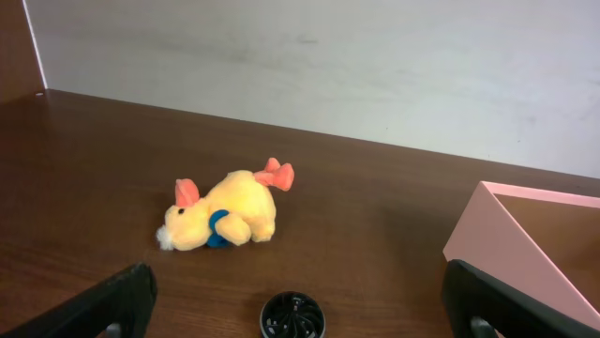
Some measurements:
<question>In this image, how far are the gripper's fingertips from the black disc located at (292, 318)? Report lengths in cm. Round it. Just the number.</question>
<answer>16</answer>
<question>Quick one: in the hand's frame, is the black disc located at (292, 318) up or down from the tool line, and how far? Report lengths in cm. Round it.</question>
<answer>down: 14</answer>
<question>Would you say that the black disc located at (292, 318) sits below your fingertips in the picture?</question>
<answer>yes</answer>
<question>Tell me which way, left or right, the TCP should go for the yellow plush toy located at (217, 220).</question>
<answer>left</answer>
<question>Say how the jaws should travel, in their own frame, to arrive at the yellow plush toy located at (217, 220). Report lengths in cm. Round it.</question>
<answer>left: 8, then down: 10, then forward: 18</answer>
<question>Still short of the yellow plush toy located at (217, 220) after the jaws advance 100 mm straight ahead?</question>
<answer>yes</answer>
